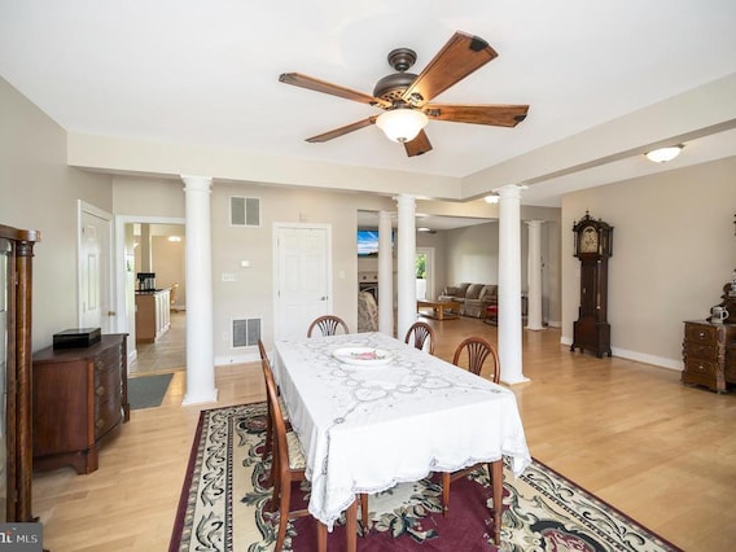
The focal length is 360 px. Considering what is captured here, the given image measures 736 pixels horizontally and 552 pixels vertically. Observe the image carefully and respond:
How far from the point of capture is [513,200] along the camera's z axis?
4122 mm

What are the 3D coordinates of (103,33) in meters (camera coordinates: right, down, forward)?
(-1.33, -1.22, 1.79)

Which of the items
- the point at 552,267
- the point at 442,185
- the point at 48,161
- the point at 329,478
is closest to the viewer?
the point at 329,478

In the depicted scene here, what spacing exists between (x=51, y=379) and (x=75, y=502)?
2.53 feet

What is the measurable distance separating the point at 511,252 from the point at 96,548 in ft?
13.6

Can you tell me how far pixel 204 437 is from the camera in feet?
9.30

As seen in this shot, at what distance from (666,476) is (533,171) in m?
2.71

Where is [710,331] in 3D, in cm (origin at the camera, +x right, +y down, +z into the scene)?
(362, 58, 377)

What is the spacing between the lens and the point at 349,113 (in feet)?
8.82

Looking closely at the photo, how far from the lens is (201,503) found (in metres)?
2.02

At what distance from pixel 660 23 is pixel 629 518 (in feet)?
8.23

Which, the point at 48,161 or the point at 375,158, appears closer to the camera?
the point at 48,161

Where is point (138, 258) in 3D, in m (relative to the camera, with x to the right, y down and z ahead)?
(-5.64, -0.43, 8.74)

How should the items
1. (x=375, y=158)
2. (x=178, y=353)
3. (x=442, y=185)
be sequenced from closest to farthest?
(x=375, y=158)
(x=442, y=185)
(x=178, y=353)

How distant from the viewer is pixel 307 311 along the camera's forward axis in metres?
5.35

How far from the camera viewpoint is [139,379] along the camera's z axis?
4.31 metres

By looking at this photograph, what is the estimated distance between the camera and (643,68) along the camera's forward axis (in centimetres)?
214

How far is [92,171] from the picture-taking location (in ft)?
11.3

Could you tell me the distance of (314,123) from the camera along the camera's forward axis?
2.89 meters

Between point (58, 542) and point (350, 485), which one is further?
point (58, 542)

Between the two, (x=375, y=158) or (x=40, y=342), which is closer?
(x=40, y=342)

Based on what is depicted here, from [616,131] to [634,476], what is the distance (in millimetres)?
2516

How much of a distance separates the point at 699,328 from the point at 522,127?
306cm
